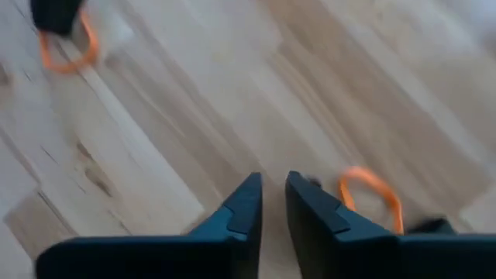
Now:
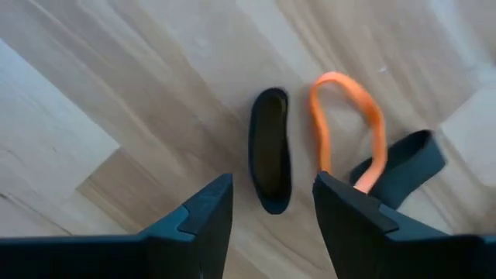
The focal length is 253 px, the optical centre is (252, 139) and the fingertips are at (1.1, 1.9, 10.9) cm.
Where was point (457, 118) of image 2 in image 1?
[478, 207]
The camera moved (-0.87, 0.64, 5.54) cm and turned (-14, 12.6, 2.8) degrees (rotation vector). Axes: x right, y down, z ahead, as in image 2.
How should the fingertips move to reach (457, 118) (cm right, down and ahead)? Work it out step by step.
Match in image 1: (478, 207)
Lens distortion: small
Corrected for the turn = (478, 207) rotated by (14, -12.6, -2.8) degrees = (390, 130)
Disparity in x = 390 − 457 = -67 px
Pixels from centre = 390 − 252 = 138 px
Depth = (focal length × move right − pixels from centre × move ahead) ÷ disparity = (253 × (-0.87) − 138 × 5.54) ÷ (-67) = (-220.11 − 764.52) ÷ (-67) = -984.63 ÷ (-67) = 14.7 cm
Right of the camera ≈ 12.1 cm
Down from the camera ≈ -1.2 cm
Offset = (right, down, depth) − fingertips = (12.1, -1.2, 14.7) − (1.1, 1.9, 10.9) = (11.0, -3.1, 3.8) cm
Between the fingers? no
